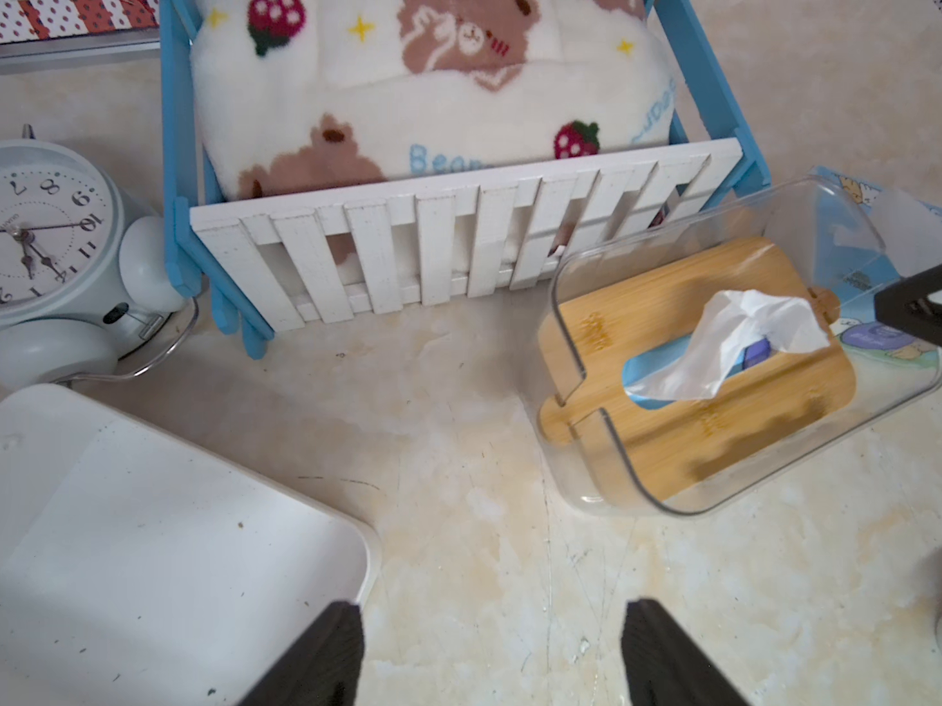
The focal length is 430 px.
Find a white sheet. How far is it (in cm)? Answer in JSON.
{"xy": [734, 335], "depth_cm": 22.0}
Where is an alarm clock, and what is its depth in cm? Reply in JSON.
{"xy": [4, 233], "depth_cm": 22.8}
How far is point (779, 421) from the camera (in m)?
0.234
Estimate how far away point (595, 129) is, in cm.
23.6
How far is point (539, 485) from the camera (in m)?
0.270
